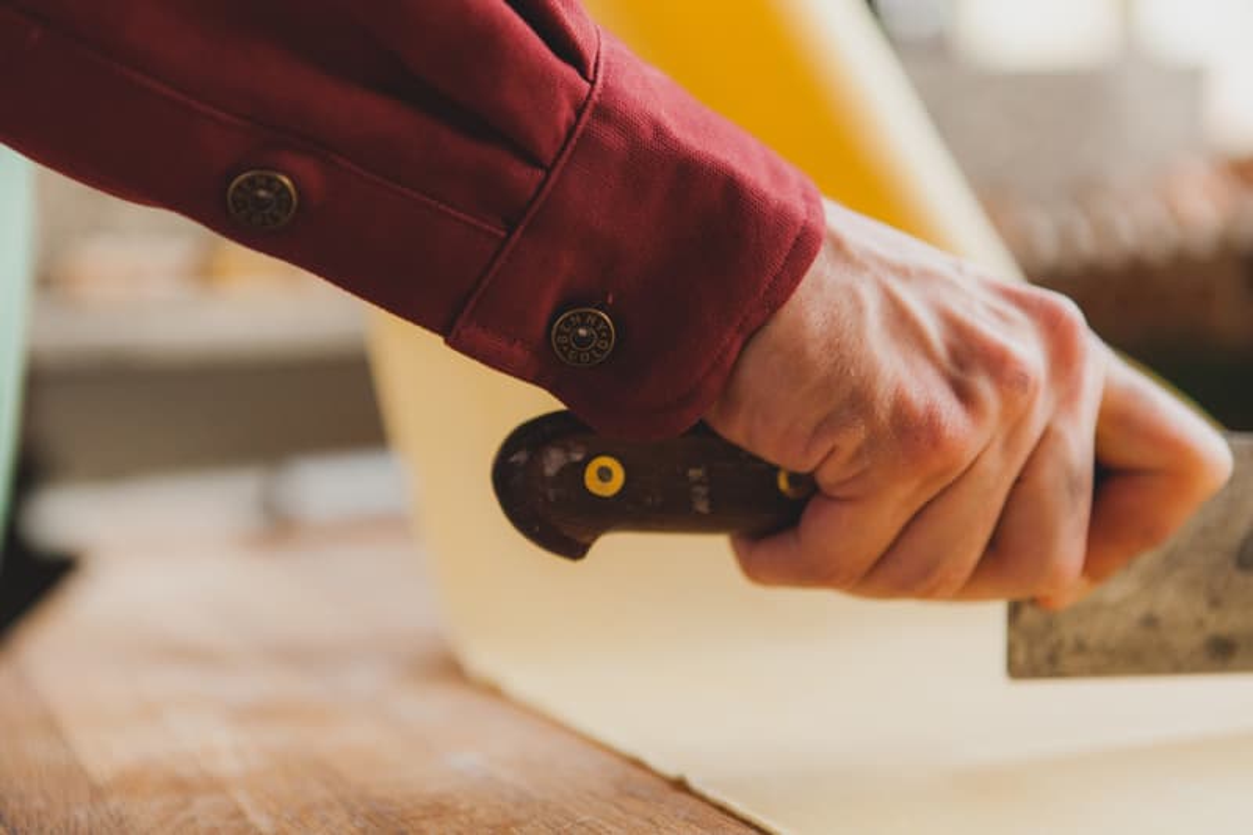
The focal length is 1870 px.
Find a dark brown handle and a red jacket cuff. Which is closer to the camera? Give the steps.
Dark brown handle: at (636, 484), depth ≈ 50.6 cm
Red jacket cuff: at (646, 254), depth ≈ 45.0 cm
Comparison: 45.0 < 50.6
Closer to the camera: red jacket cuff
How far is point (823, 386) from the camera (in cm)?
46.9
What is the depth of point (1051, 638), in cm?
58.6
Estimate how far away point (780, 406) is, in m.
0.472
